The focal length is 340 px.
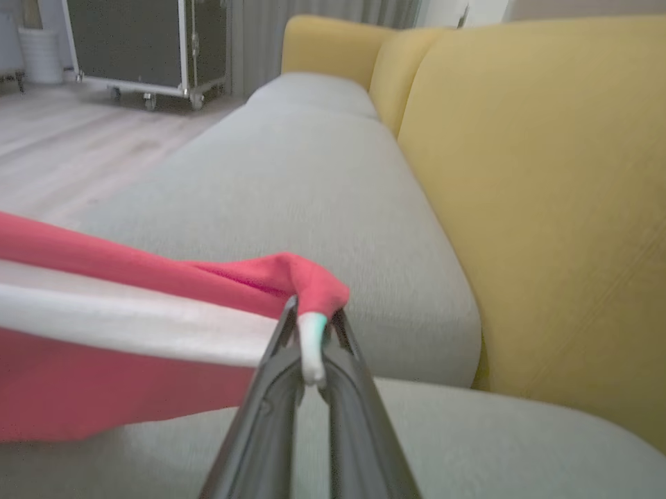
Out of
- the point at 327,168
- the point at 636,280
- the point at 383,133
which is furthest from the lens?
the point at 383,133

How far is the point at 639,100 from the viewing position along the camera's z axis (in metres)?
0.34

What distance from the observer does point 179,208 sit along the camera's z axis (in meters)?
0.46

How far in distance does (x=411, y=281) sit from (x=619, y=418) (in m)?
0.29

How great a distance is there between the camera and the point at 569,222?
0.38m

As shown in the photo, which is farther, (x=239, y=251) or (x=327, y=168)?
(x=327, y=168)

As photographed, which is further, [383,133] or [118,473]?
[383,133]

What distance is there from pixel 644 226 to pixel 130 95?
2.97m

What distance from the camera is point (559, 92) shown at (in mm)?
452

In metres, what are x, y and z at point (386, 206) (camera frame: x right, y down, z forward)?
(0.091, -0.072, 0.605)

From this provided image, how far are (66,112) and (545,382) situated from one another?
252.3cm

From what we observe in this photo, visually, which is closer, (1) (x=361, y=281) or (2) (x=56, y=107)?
(1) (x=361, y=281)

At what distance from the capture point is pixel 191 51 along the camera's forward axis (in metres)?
2.08

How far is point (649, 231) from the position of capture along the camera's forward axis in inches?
12.18

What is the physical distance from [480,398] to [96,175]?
1.51 metres

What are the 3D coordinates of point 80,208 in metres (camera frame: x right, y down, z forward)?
(-0.829, -0.138, 1.072)

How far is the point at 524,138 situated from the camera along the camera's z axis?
49.5 cm

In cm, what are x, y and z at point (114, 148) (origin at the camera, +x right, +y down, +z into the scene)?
(-102.0, -47.4, 156.3)

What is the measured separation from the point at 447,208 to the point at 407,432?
1.710 feet

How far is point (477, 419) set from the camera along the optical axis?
269 mm

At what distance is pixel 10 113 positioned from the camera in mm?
1756

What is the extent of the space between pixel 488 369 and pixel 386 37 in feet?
7.45

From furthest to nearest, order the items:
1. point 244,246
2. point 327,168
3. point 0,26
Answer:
point 0,26
point 327,168
point 244,246
